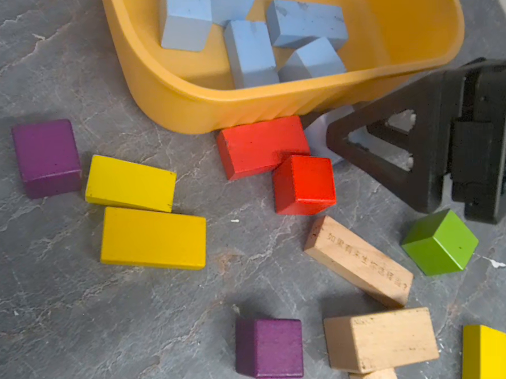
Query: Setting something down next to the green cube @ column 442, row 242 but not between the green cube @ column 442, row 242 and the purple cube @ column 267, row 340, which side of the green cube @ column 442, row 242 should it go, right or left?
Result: right
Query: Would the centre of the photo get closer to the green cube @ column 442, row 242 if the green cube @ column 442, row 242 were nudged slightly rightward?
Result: no
